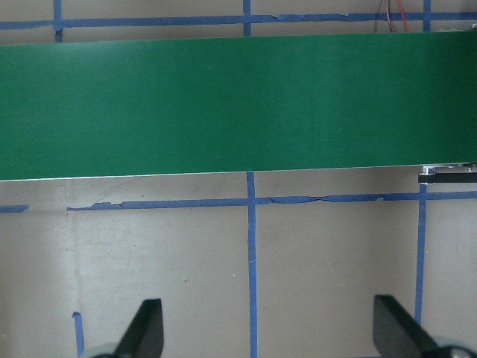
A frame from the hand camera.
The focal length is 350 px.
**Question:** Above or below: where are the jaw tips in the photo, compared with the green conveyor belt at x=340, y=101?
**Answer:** below

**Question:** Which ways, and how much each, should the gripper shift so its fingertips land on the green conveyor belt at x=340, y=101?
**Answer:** right: 10.1 cm / up: 12.0 cm / forward: 25.0 cm

